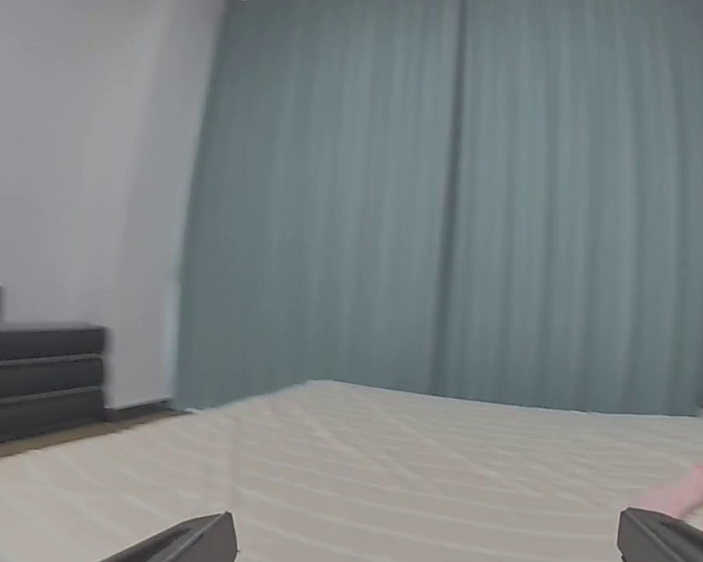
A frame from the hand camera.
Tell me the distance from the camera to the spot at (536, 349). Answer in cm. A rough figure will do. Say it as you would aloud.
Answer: one hundred seventy-eight centimetres
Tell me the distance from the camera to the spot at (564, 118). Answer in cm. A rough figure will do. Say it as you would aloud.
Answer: one hundred eighty centimetres
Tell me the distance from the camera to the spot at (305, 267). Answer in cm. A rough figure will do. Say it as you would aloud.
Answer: two hundred thirty-one centimetres
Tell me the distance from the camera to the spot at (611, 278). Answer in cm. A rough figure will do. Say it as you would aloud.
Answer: one hundred sixty-six centimetres
